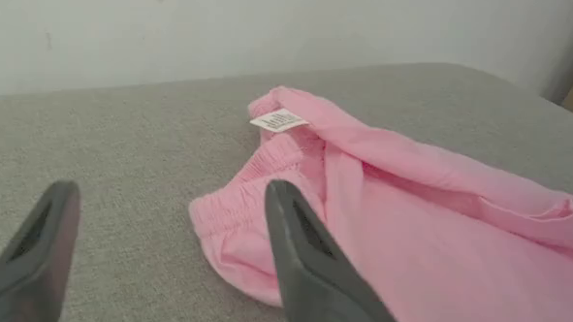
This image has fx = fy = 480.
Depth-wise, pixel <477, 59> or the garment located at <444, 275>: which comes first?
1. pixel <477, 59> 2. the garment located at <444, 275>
2
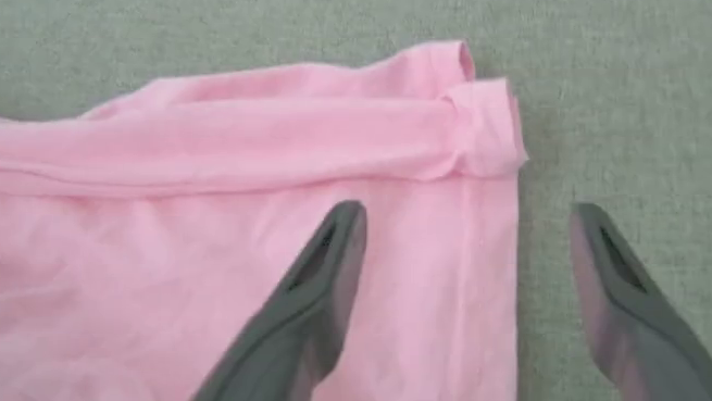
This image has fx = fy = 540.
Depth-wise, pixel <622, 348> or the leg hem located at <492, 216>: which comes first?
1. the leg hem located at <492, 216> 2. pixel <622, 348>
2
